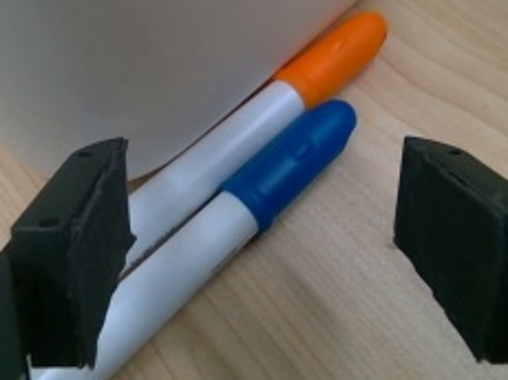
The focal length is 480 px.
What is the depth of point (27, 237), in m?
0.06
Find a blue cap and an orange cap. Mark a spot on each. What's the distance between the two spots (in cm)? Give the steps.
Blue cap: at (297, 162), depth ≈ 13.2 cm
Orange cap: at (334, 56), depth ≈ 15.0 cm
Gap across the image ≈ 3.5 cm
Depth gap = 15.0 - 13.2 = 1.8 cm
Total distance = √(gap across the image² + depth gap²) = √(3.5² + 1.8²) = 3.9 cm
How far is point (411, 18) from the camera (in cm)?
18.1
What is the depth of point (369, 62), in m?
0.17
